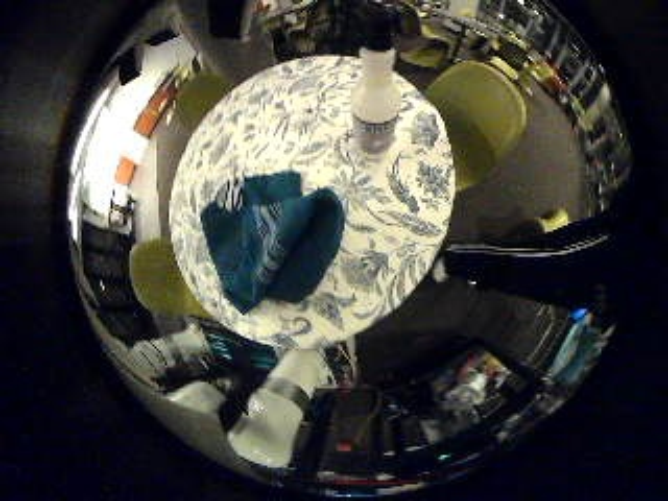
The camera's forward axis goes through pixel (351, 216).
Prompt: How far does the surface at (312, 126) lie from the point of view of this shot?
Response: 14.4 inches.

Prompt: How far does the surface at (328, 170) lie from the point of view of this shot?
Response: 13.1 inches.

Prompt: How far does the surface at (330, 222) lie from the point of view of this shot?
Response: 9.0 inches.

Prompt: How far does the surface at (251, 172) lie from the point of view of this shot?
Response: 13.8 inches.

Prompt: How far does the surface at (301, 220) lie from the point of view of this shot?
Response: 8.2 inches.

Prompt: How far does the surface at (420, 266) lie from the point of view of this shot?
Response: 11.0 inches.

